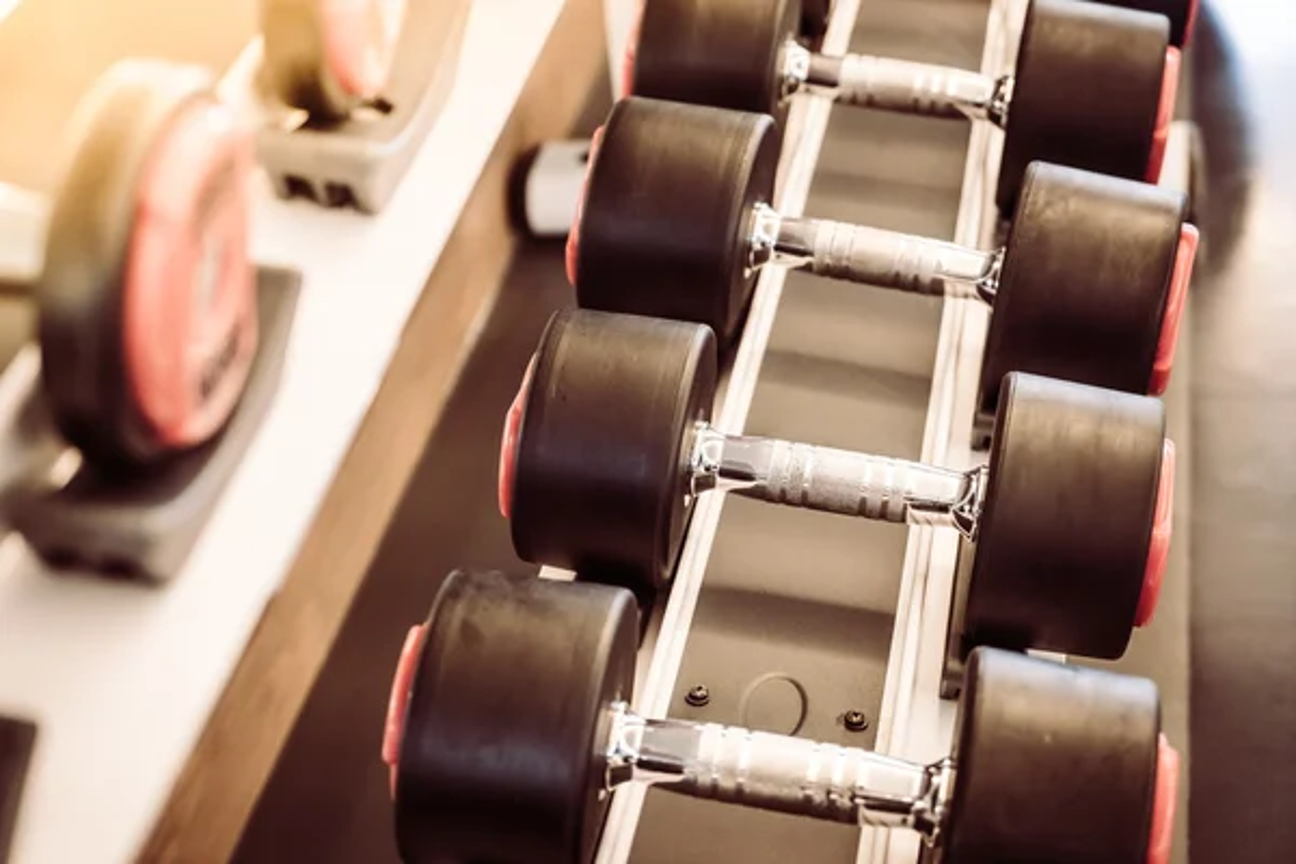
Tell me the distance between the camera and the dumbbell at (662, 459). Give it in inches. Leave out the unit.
43.2
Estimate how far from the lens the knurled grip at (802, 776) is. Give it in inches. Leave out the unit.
41.0
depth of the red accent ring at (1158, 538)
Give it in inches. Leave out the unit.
42.3
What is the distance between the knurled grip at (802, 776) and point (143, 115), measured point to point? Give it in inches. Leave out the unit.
17.5
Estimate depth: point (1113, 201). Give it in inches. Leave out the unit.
46.9
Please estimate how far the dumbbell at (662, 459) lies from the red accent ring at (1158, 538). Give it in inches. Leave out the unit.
10.0
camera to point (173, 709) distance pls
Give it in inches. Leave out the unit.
42.3
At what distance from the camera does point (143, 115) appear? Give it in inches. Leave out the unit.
39.8
